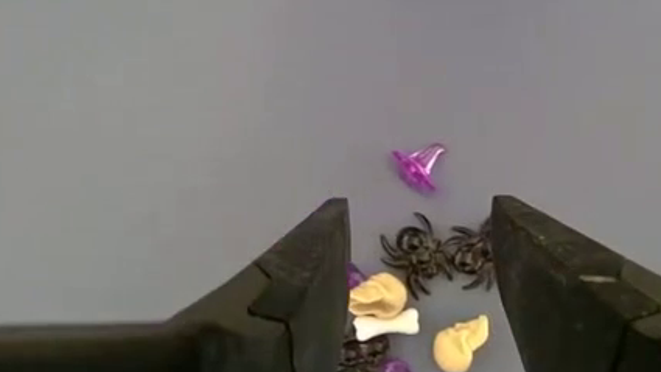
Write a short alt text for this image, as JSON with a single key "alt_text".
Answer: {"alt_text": "Dark gripper fingers over small Halloween-themed plastic pieces on a grey surface"}
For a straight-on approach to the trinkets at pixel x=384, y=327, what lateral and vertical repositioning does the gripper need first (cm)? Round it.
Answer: left by 1, then down by 8
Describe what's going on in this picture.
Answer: Two dark gripper fingers reach in from the bottom of the view over a plain grey surface. Between and just beyond them are small Halloween-style pieces, including black spiders, a white bone, cream-coloured pieces and a shiny purple witch's hat. The rest of the surface is empty.
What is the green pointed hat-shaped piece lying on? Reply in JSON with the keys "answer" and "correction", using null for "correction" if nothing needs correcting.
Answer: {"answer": "a plain grey surface", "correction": "The pointed hat-shaped piece is purple, not green."}
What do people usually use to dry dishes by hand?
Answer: A tea towel
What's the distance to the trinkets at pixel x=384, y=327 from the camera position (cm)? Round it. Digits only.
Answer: 19
